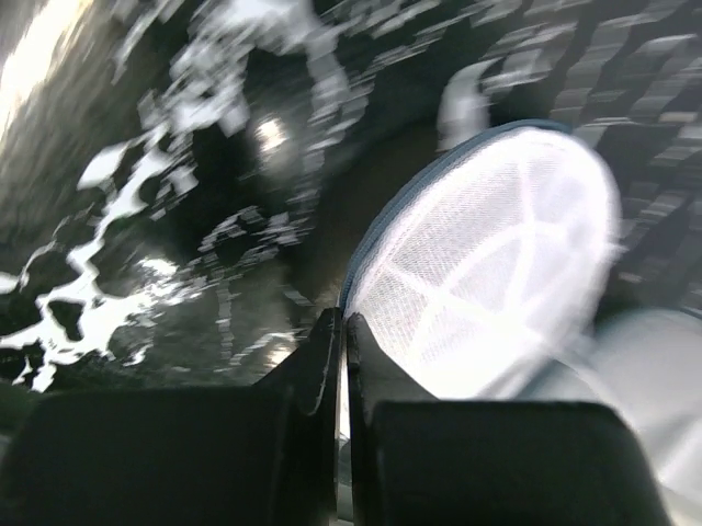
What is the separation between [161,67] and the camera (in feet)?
0.409

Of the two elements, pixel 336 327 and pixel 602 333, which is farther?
pixel 602 333

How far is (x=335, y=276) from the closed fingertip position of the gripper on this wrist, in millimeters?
32

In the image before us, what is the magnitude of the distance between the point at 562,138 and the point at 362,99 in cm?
9.3

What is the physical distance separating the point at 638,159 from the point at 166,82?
217 millimetres

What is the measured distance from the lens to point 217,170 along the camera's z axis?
143 millimetres

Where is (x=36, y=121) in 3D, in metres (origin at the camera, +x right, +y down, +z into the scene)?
(-0.089, -0.041, 0.119)

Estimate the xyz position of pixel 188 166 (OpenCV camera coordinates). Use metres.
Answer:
(-0.054, -0.033, 0.139)

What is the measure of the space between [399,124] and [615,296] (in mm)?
184

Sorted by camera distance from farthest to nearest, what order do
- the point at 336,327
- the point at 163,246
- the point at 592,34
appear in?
the point at 592,34 → the point at 163,246 → the point at 336,327

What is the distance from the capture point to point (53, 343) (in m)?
0.148

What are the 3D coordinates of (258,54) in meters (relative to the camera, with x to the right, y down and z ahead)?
(-0.029, -0.066, 0.132)

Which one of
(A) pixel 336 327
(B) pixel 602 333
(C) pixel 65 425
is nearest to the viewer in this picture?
(C) pixel 65 425

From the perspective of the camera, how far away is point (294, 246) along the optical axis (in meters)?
0.165

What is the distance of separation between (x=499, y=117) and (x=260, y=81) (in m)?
0.096

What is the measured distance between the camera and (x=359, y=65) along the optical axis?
145 mm

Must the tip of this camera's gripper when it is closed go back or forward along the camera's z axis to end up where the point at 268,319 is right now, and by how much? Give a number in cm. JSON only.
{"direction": "forward", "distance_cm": 2.5}

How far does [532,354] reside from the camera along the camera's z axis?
0.229 meters

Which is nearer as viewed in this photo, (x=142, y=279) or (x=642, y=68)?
(x=142, y=279)

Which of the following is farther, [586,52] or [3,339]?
[586,52]

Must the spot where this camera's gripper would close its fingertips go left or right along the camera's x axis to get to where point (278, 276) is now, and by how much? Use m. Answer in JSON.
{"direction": "left", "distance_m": 0.027}

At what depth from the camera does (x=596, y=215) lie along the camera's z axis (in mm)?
206

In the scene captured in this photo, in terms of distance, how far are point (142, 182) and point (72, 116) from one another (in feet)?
0.083

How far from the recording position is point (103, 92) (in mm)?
122

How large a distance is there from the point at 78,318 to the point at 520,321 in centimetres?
19.1

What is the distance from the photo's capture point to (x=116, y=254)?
5.62 inches

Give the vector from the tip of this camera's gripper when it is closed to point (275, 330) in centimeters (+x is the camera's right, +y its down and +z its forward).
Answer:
(-3.0, 0.7, 2.9)
